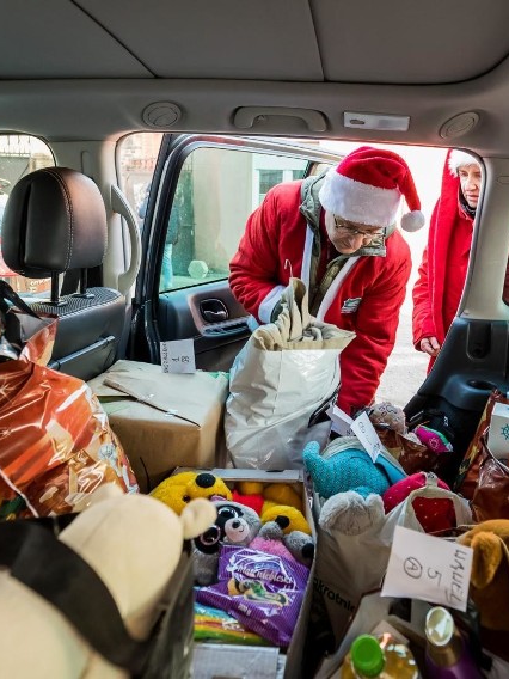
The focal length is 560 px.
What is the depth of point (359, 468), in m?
1.645
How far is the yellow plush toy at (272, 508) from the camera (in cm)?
168.4
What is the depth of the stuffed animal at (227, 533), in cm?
137.7
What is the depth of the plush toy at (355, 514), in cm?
133.3
